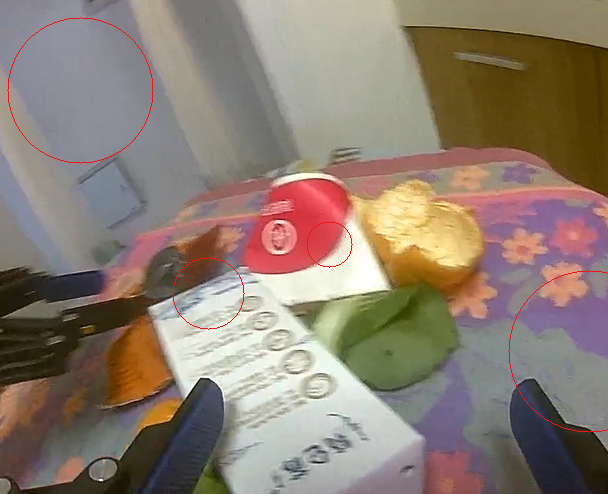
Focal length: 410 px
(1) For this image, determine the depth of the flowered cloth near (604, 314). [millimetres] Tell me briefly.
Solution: Roughly 148 millimeters.
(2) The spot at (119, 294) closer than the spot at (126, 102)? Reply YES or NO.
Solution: YES.
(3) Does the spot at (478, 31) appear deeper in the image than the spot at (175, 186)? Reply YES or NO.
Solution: NO.
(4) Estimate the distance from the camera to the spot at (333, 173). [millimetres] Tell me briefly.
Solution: Looks like 369 millimeters.
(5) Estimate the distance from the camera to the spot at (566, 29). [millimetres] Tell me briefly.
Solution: Depth: 311 millimeters.
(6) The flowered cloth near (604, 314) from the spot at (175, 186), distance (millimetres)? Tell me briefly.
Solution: Close to 2133 millimeters.
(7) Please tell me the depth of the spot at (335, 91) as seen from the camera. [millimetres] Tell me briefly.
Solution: It's about 664 millimeters away.
